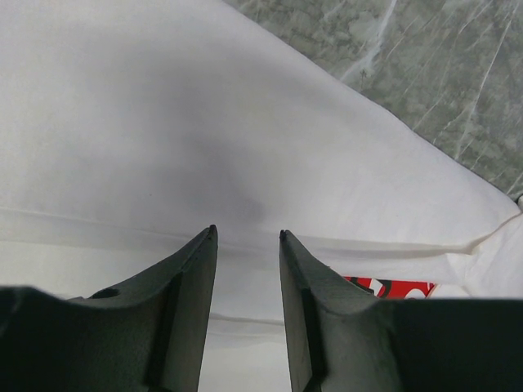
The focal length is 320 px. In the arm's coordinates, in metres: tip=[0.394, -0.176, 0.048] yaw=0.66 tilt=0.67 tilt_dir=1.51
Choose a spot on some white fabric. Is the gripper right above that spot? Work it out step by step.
White fabric: at (160, 120)
Going straight down, the gripper lands at: (221, 208)
Error right in the picture ≈ -0.028 m
Error up in the picture ≈ 0.051 m
Picture right, in the arm's axes = (cos(yaw), sin(yaw)) = (cos(0.66), sin(0.66)) = (0.790, 0.613)
Picture up, in the arm's axes = (-sin(yaw), cos(yaw)) = (-0.613, 0.790)
Move = error right × picture right + error up × picture up = -0.028 × (0.790, 0.613) + 0.051 × (-0.613, 0.790) = (-0.053, 0.023) m
Goal = tip + move = (0.394, -0.176) + (-0.053, 0.023) = (0.341, -0.153) m
Distance to move = √((-0.053)² + 0.023²) = 0.058 m
Lined up (within 0.02 m)? 0.058 ≥ 0.02, so no
